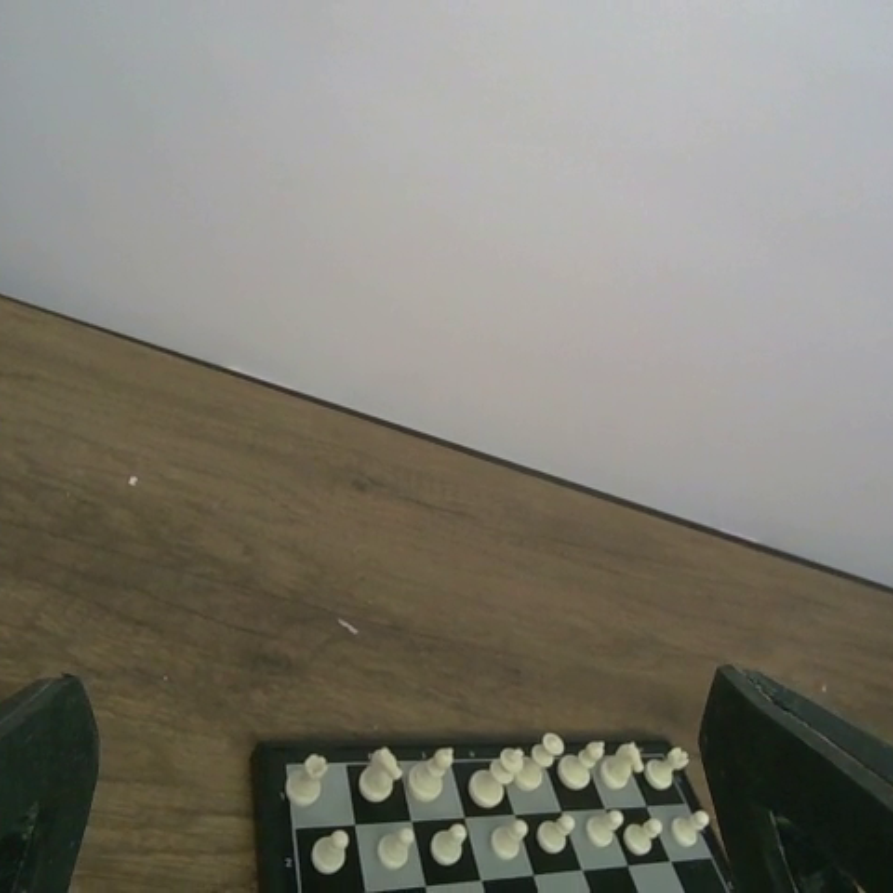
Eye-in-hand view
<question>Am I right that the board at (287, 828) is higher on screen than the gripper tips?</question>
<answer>No.</answer>
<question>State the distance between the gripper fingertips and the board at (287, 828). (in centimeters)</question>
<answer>30.3 cm.</answer>
